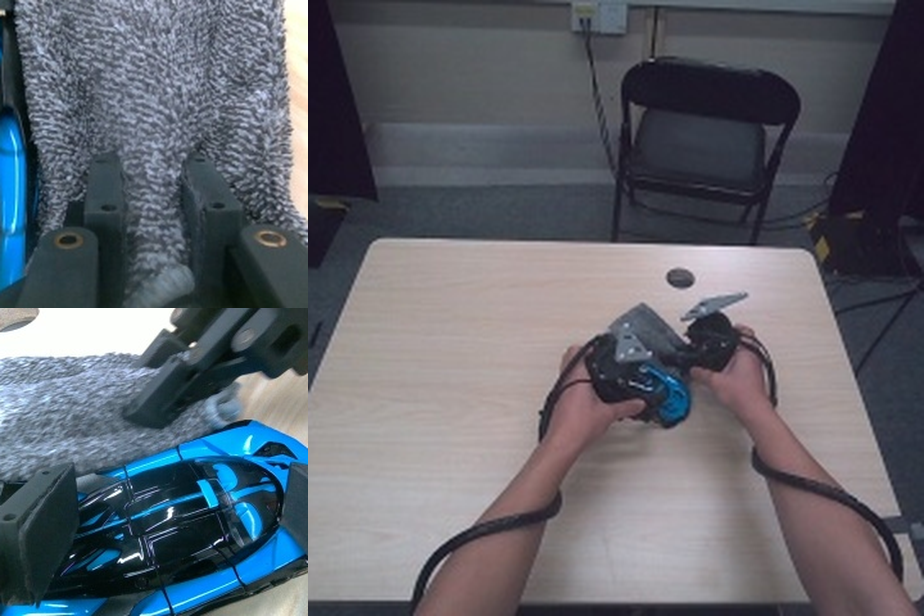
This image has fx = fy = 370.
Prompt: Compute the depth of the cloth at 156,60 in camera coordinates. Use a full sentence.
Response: The camera is separated from the cloth at 156,60 by 9.2cm.

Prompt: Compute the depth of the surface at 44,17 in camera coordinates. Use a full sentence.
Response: The camera is separated from the surface at 44,17 by 9.7cm.

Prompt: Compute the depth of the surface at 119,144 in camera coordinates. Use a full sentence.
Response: The camera is separated from the surface at 119,144 by 8.9cm.

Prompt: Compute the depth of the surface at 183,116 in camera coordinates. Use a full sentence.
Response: The camera is separated from the surface at 183,116 by 9.1cm.

